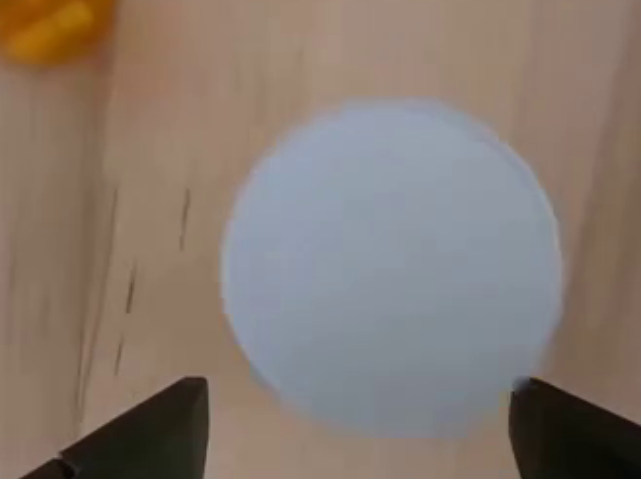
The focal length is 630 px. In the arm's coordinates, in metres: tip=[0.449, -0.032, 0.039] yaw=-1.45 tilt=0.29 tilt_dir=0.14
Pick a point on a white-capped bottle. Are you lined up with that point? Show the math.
White-capped bottle: pixel (392, 263)
Spot straight below the gripper: (371, 401)
Error right in the image: about 0.000 m
Error up in the image: about 0.024 m
Image right, in the arm's axes = (cos(yaw), sin(yaw)) = (cos(-1.45), sin(-1.45)) = (0.121, -0.993)
Image up, in the arm's axes = (-sin(yaw), cos(yaw)) = (0.993, 0.121)
Move = error right * image right + error up * image up = 0.000 * (0.121, -0.993) + 0.024 * (0.993, 0.121) = (0.024, 0.003) m
Target = tip + move = (0.449, -0.032) + (0.024, 0.003) = (0.473, -0.029) m
Length of the move = sqrt(0.024^2 + 0.003^2) = 0.024 m
Lined up (within 0.02 m)? 0.024 >= 0.02, so no
